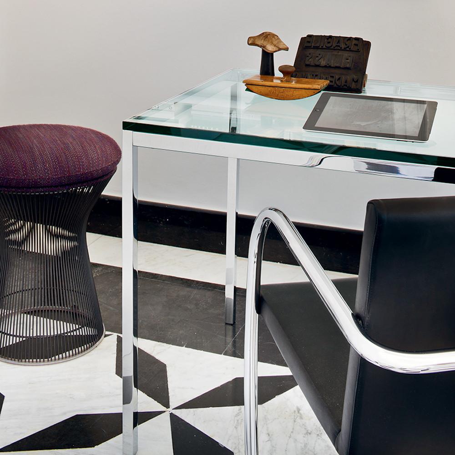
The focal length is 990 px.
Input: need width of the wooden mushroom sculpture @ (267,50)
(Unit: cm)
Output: 10.3 cm
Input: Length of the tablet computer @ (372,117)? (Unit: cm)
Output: 25.2 cm
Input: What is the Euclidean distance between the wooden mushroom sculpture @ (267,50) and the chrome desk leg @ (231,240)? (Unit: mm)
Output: 545 mm
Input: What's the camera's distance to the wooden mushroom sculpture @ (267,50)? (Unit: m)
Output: 2.279 m
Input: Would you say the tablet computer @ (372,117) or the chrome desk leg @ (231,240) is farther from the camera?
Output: the chrome desk leg
